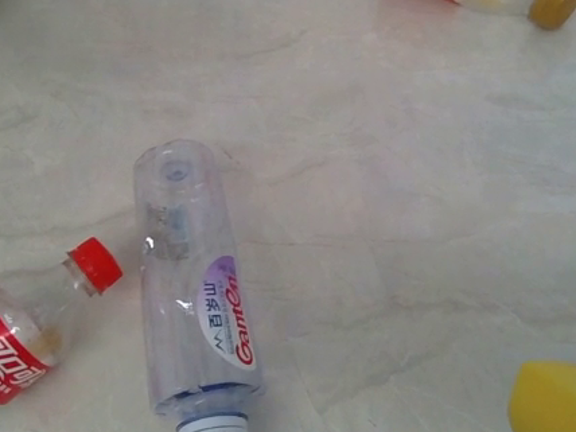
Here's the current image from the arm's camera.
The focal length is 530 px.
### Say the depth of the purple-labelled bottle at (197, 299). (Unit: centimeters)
Around 25.5 cm

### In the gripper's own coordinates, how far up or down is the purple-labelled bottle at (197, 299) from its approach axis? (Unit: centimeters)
8.6 cm down

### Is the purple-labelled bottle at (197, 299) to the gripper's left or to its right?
Left

